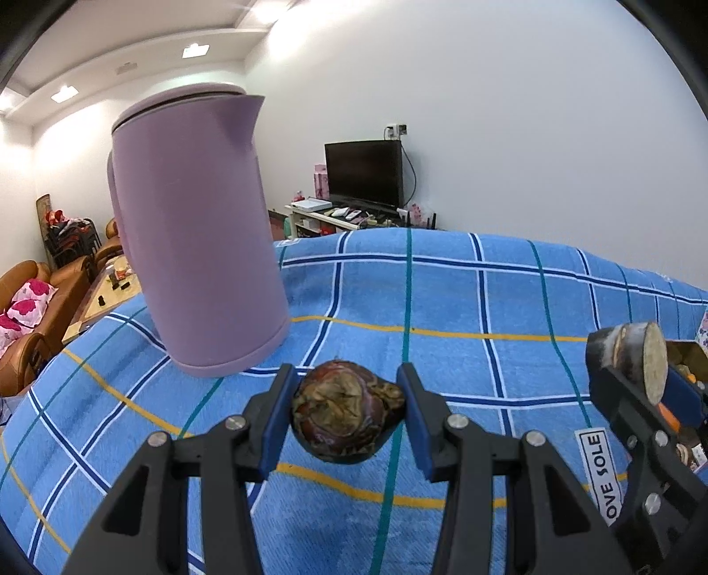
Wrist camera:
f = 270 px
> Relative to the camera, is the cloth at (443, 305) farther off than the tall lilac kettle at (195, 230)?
yes
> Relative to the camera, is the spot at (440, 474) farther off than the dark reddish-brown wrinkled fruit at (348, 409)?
no
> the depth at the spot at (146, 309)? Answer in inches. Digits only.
10.3
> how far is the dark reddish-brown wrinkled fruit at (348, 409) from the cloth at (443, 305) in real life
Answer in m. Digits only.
0.196
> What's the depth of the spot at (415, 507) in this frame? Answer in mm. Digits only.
115
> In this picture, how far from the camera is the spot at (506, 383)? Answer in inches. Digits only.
7.3
